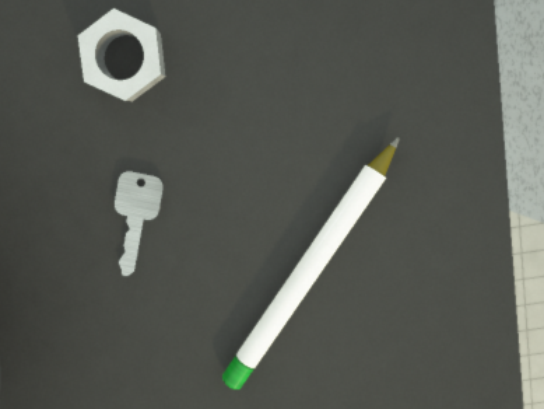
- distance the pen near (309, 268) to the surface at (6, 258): 14.2 cm
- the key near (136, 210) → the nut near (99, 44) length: 7.4 cm
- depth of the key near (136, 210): 24.4 cm
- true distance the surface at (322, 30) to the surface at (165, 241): 11.8 cm
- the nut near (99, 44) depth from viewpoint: 22.1 cm
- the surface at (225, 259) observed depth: 25.4 cm
